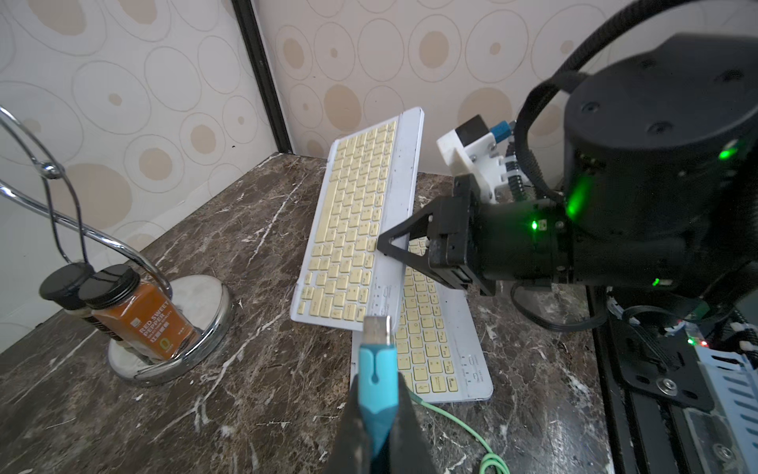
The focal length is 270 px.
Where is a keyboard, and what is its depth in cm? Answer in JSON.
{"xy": [348, 287], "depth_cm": 27.3}
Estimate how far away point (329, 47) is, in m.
0.591
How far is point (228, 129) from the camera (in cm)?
64.1
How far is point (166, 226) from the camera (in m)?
0.538
